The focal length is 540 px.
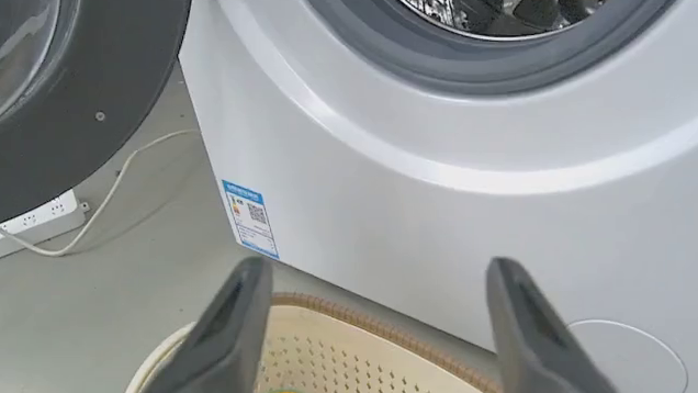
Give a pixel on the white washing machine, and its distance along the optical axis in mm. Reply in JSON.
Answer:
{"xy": [432, 182], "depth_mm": 481}

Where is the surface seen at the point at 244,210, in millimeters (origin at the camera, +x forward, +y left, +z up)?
(691, 133, -17)

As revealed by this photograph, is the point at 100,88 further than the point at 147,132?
No

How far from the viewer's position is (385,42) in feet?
1.51

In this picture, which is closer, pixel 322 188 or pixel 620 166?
pixel 620 166

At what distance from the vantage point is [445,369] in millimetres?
422

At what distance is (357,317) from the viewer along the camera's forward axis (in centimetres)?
46.5

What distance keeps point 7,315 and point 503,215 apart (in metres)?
0.69

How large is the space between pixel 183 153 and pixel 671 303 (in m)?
0.87

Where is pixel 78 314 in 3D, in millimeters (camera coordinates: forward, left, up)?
(723, 365, -159)

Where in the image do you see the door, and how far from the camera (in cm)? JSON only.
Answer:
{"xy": [125, 17], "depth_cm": 45.3}

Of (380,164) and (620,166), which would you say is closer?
(620,166)

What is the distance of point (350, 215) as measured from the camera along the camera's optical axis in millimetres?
571

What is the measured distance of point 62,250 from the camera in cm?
83.9

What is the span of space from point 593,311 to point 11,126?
50.3 centimetres

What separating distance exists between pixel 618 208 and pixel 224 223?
0.60 metres

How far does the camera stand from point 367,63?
47.9 cm

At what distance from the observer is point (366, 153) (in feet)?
1.68

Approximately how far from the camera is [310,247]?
65.0cm
